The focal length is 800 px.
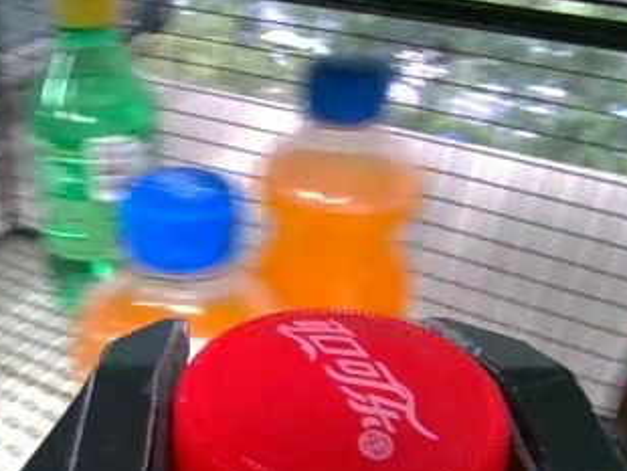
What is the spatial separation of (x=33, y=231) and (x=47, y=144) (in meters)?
0.154

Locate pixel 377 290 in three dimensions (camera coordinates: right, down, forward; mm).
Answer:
(23, 20, 300)

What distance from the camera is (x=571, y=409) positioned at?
3.06 inches

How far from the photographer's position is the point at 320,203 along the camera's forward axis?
27.1cm

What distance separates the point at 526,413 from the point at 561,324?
37.6 cm

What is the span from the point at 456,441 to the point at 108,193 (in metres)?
0.323

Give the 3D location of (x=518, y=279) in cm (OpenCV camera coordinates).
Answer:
(10.8, 2.5, 44.6)

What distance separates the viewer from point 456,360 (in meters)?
0.078

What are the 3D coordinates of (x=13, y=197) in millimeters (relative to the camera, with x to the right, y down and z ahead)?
(-197, -26, 508)

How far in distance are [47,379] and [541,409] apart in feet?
1.079

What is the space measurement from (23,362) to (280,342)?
33.2 cm

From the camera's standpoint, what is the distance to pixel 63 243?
1.197ft

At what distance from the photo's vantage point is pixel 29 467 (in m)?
0.064

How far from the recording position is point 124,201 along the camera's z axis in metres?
0.187

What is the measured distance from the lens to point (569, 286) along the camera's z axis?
43.8 cm

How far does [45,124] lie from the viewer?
34.5cm

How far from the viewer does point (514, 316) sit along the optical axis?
0.445 metres
